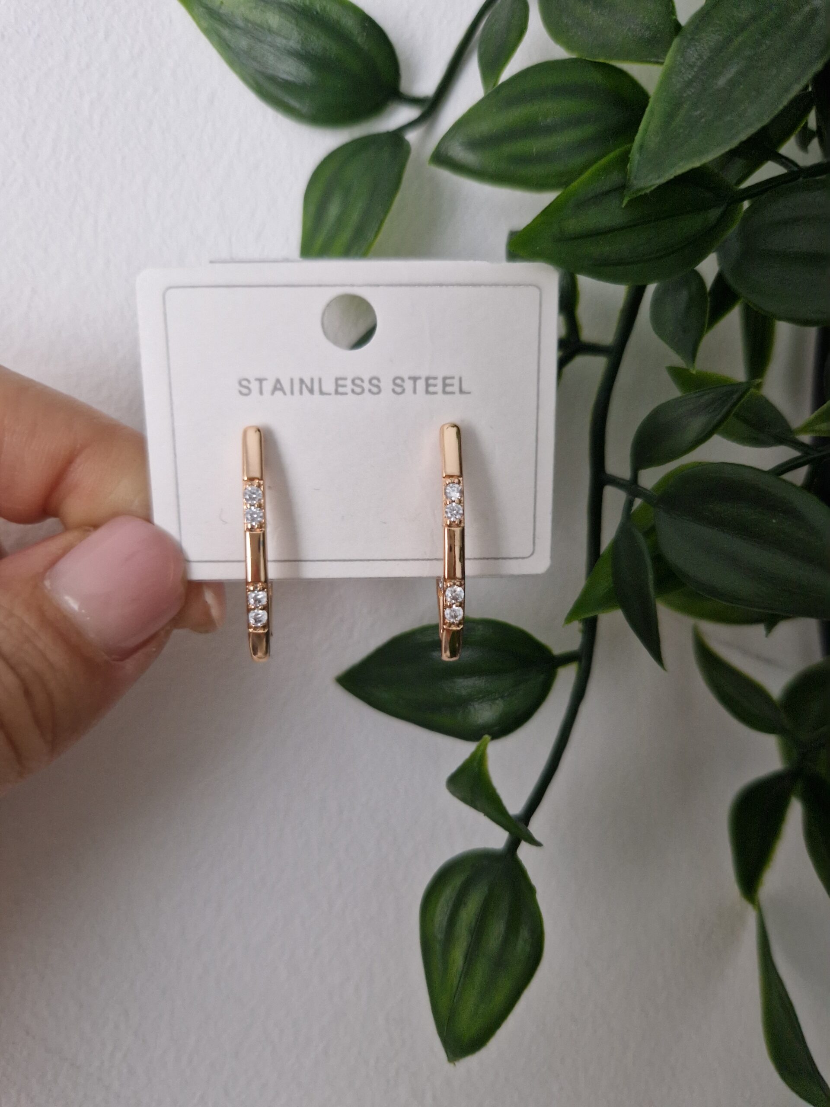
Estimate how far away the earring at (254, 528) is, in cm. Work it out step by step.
Opposite edges: (252, 427), (262, 661)
Physical span: about 3.3 cm
Apparent span = sqrt((262 - 252)^2 + (661 - 427)^2) = 234 px
Focal length: about 740 px
Depth = focal length * physical span / apparent span = 740 * 3.3 / 234 = 10.4 cm
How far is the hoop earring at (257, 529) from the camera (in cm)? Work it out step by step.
Opposite edges: (248, 426), (261, 661)
Physical span: about 3.3 cm
Apparent span = sqrt((261 - 248)^2 + (661 - 426)^2) = 235 px
Depth = focal length * physical span / apparent span = 740 * 3.3 / 235 = 10.4 cm
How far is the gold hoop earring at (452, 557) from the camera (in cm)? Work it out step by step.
Opposite edges: (451, 423), (450, 659)
Physical span: about 3.3 cm
Apparent span = sqrt((451 - 450)^2 + (659 - 423)^2) = 236 px
Depth = focal length * physical span / apparent span = 740 * 3.3 / 236 = 10.3 cm
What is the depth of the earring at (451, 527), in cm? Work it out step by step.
Opposite edges: (450, 423), (450, 660)
Physical span: about 3.4 cm
Apparent span = 660 - 423 = 237 px
Depth = focal length * physical span / apparent span = 740 * 3.4 / 237 = 10.6 cm
